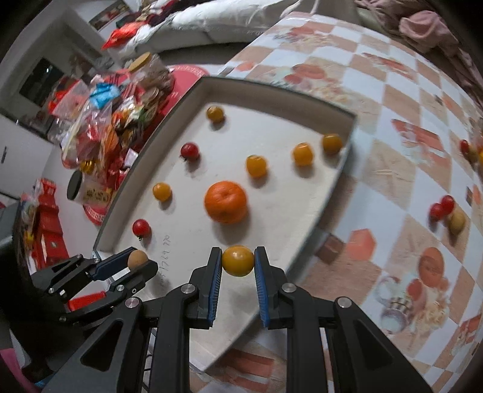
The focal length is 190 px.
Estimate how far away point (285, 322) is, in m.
0.066
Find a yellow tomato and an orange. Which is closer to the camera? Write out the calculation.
Yellow tomato: at (238, 261), depth ≈ 11.1 cm
Orange: at (225, 202), depth ≈ 15.1 cm
Compare the depths: 11.1 < 15.1
Closer: yellow tomato
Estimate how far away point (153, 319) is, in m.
0.063
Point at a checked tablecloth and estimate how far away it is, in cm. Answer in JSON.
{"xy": [392, 169], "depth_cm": 14.4}
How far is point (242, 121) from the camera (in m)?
0.208
